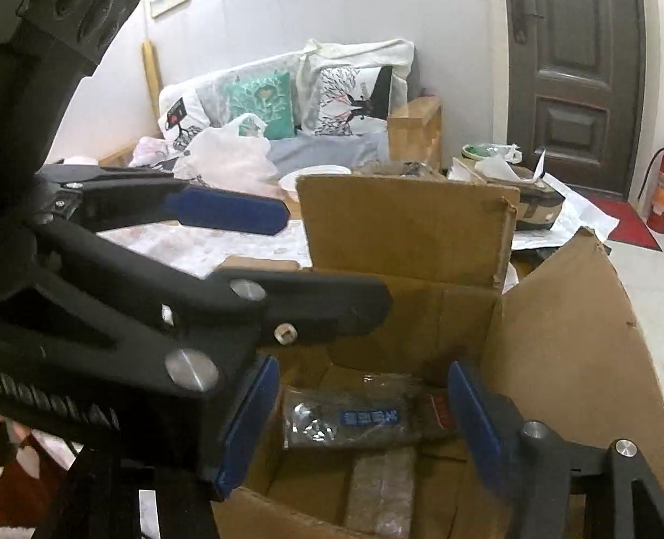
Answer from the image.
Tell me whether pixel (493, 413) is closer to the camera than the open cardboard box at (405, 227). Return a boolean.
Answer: true
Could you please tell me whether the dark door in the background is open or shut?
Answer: The dark door in the background is shut.
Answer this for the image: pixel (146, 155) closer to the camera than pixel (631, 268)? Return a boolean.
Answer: false
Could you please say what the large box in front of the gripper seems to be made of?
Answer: It seems to be made of brown corrugated cardboard.
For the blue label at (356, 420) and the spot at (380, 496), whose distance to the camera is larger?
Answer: the blue label
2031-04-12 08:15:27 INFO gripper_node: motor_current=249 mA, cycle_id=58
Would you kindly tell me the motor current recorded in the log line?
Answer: 249 mA
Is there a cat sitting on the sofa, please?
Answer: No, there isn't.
